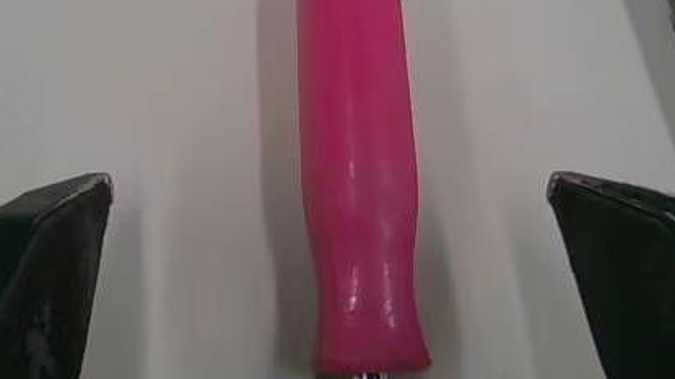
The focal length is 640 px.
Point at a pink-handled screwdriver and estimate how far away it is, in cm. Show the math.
Pixel: (353, 83)
Endpoints: (308, 228), (415, 220)
Size in the image = √((415 - 308)² + (228 - 220)²) = 107 px
Actual size ≈ 1.8 cm
Distance from the camera = focal length · actual size / size in the image = 640 · 1.8 / 107 = 10.8 cm
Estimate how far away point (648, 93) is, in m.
0.145
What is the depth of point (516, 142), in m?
0.136
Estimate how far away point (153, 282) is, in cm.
11.4
